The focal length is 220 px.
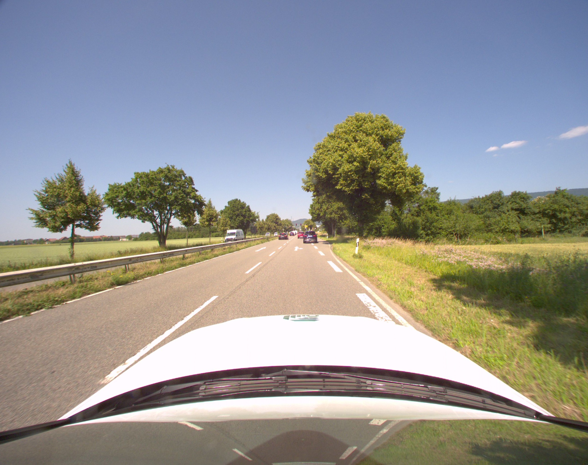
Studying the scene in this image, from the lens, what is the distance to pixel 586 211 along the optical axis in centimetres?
3397

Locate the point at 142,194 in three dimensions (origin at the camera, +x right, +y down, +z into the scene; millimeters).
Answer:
(-18883, -4374, 26739)

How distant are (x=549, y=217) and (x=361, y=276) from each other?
47.5 meters

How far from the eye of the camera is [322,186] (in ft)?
78.3

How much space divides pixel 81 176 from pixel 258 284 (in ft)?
85.5

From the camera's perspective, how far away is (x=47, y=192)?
20.3 meters

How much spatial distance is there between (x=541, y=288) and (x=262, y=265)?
8545 millimetres

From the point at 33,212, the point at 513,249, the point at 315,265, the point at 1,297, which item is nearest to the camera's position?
the point at 1,297

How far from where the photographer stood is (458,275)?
594 centimetres

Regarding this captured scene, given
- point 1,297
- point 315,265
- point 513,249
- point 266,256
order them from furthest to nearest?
point 513,249, point 266,256, point 315,265, point 1,297

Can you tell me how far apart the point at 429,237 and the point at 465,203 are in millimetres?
23879

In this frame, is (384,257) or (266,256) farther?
(266,256)

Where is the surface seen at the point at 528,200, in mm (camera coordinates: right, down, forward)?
(37061, -4837, 35430)

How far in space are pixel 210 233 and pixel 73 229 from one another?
1233 inches

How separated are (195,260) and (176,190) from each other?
78.0ft

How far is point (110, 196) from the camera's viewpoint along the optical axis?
26.7m

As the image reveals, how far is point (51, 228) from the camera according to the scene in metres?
19.9

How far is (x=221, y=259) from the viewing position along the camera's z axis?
13.3 metres

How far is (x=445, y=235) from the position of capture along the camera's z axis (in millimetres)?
35125

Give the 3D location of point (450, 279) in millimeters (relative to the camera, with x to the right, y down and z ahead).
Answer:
(4233, 1313, 6107)

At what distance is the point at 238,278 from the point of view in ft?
24.9

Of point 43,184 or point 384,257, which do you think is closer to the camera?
point 384,257

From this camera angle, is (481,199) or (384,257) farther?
(481,199)
